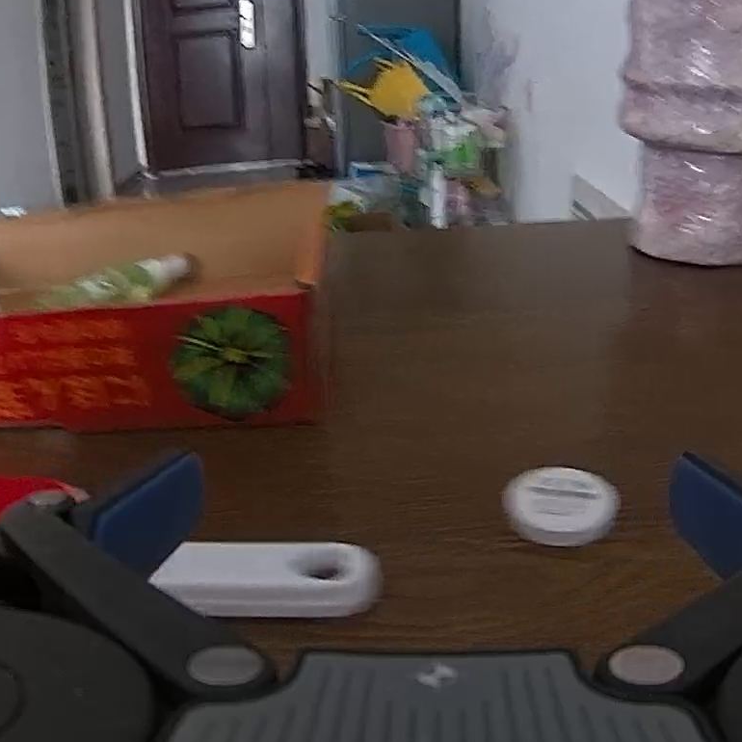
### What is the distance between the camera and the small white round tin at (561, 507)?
26.2 centimeters.

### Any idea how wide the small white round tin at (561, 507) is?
It's about 4.5 centimeters across.

